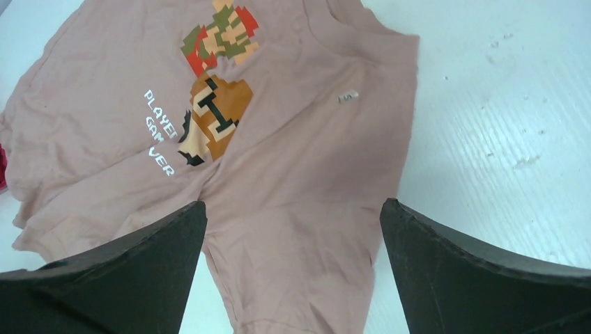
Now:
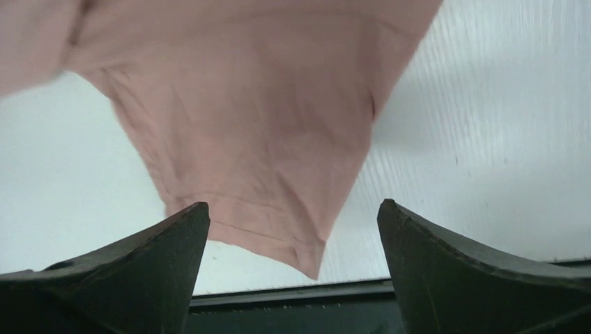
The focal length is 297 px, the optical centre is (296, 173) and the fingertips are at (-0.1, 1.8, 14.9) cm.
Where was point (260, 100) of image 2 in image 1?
[297, 253]
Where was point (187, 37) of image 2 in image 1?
[253, 215]
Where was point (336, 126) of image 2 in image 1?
[347, 269]
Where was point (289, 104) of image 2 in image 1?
[315, 255]
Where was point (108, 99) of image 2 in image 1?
[204, 254]
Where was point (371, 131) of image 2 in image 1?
[372, 273]
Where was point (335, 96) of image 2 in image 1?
[344, 249]
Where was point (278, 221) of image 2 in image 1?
out of view
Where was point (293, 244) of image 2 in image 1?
out of view
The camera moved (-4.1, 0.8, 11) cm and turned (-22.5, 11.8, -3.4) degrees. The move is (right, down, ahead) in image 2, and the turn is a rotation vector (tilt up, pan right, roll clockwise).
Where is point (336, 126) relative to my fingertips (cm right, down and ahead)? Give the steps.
Same point in image 1: (347, 269)
Lens distortion: small
With the camera's turn undone = (347, 269) rotated by (22.5, -11.8, 3.4) degrees = (282, 149)
Shift in x = 282 - 336 = -54 px
Pixels from centre = 282 - 296 = -14 px
Depth = (focal length · move right - pixels from centre · move ahead) / shift = (297 · (-4.1) - (-14) · 11) / (-54) = (-1217.7 - (-154)) / (-54) = -1063.7 / (-54) = 19.7 cm
Right of the camera = (x - centre x) · depth / focal length = (336 - 296) · 19.7 / 297 = 2.7 cm
Down from the camera = (y - centre y) · depth / focal length = (126 - 173) · 19.7 / 297 = -3.1 cm
Offset = (right, down, depth) - fingertips = (2.7, -3.1, 19.7) - (-0.1, 1.8, 14.9) = (2.8, -4.9, 4.8) cm
Is that point where the fingertips would close? no
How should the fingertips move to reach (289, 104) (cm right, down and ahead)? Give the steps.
Same point in image 1: (315, 255)
Lens distortion: small
With the camera's turn undone = (315, 255) rotated by (22.5, -11.8, 3.4) degrees = (252, 135)
Shift in x = 252 - 289 = -37 px
Pixels from centre = 252 - 296 = -44 px
Depth = (focal length · move right - pixels from centre · move ahead) / shift = (297 · (-4.1) - (-44) · 11) / (-37) = (-1217.7 - (-484)) / (-37) = -733.7 / (-37) = 19.8 cm
Right of the camera = (x - centre x) · depth / focal length = (289 - 296) · 19.8 / 297 = -0.5 cm
Down from the camera = (y - centre y) · depth / focal length = (104 - 173) · 19.8 / 297 = -4.6 cm
Offset = (right, down, depth) - fingertips = (-0.5, -4.6, 19.8) - (-0.1, 1.8, 14.9) = (-0.4, -6.4, 4.9) cm
Is that point where the fingertips would close? no
